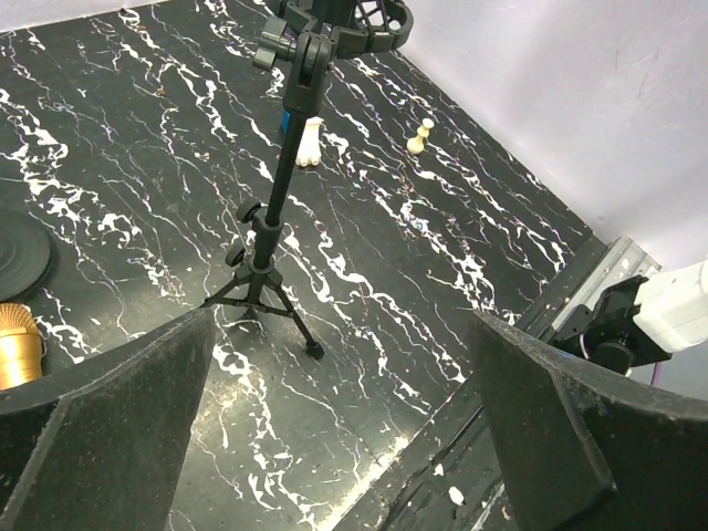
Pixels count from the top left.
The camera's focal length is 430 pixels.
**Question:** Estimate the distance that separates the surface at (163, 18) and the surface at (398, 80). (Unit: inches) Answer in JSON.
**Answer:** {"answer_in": 14.9}

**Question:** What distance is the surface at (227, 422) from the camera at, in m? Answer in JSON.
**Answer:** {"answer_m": 0.406}

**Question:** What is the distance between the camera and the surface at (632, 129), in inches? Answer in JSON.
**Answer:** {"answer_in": 23.7}

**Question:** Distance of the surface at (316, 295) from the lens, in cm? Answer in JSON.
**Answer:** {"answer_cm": 49.5}

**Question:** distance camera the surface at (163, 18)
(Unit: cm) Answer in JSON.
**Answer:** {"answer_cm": 64.4}

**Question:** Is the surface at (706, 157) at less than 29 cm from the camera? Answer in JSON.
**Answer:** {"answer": false}

